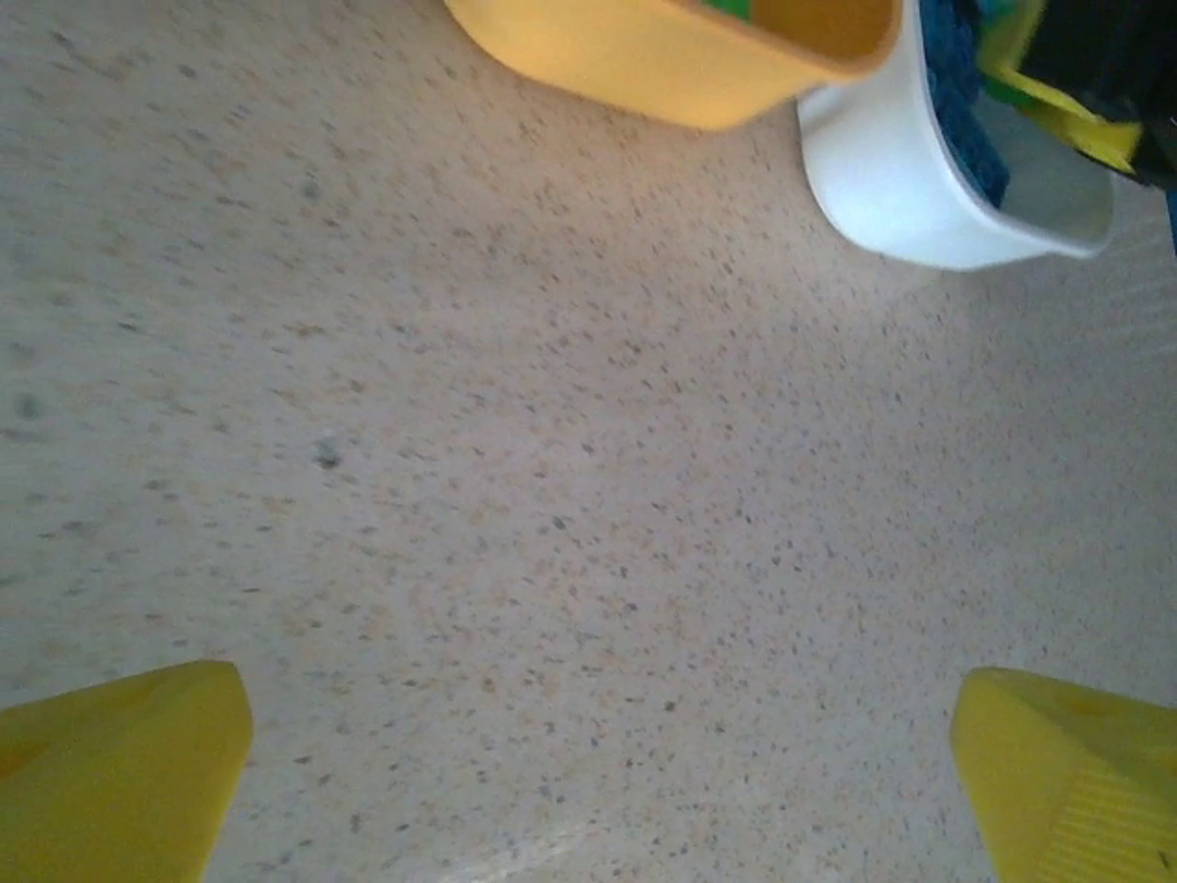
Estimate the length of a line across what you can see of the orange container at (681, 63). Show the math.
Real size ≈ 12.1 cm
Opposite edges: (504, 64), (881, 64)
Apparent size = 881 - 504 = 377 px
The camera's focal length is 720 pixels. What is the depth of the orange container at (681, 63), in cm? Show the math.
Depth = focal length × real size / apparent size = 720 × 12.1 / 377 = 23.1 cm
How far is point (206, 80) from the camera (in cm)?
18.1
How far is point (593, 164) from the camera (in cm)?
24.7
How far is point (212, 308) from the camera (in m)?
0.18
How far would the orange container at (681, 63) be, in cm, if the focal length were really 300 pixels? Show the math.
Depth = focal length × real size / apparent size = 300 × 12.1 / 377 = 9.6 cm
